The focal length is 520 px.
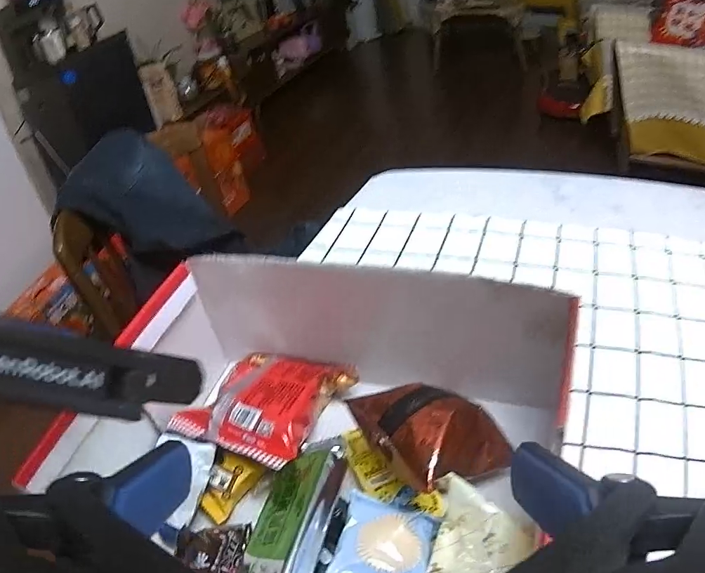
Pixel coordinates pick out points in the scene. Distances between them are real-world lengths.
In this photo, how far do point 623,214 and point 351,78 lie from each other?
3.306 meters

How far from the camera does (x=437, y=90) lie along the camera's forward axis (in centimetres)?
298.1

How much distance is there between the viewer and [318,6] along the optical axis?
387.9cm

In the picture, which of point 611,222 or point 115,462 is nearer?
point 115,462

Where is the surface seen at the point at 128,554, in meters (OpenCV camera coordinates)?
(-0.031, 0.036, 0.061)

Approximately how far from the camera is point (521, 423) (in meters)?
0.331

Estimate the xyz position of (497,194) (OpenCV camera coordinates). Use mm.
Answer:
(162, -105, 567)

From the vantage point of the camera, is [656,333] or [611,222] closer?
[656,333]

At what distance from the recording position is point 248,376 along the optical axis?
14.56 inches

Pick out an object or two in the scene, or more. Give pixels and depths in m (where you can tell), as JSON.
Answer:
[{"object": "light blue packet", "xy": [383, 550], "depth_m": 0.234}, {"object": "dark jacket", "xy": [133, 199], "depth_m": 0.806}, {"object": "red packet", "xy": [270, 406], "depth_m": 0.333}, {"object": "brown foil bag", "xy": [432, 435], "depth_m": 0.262}, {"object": "green packet", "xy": [291, 508]}]

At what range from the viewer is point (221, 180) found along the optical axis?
83.96 inches

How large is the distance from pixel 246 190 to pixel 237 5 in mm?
1846

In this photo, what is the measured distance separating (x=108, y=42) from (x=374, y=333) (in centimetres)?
216.7

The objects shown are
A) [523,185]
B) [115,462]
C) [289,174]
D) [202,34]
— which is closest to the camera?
[115,462]

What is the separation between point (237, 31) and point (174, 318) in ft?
11.161

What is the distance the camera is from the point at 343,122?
2.829 meters

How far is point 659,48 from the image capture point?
152.3 centimetres

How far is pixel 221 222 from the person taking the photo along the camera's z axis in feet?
3.014
